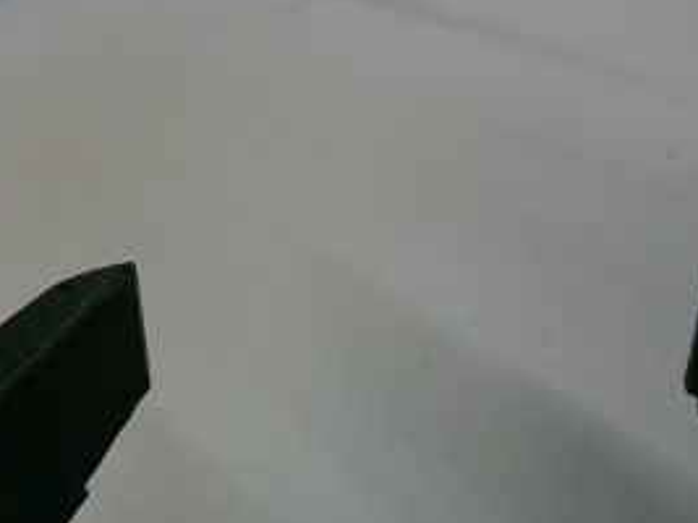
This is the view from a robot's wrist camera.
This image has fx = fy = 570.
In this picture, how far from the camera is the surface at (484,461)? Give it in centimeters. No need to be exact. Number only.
13

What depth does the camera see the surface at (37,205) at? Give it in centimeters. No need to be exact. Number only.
22

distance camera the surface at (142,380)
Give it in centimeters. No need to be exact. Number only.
9

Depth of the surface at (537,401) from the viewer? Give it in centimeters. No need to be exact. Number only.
14

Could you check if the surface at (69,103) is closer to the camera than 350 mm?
yes

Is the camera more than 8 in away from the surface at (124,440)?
no

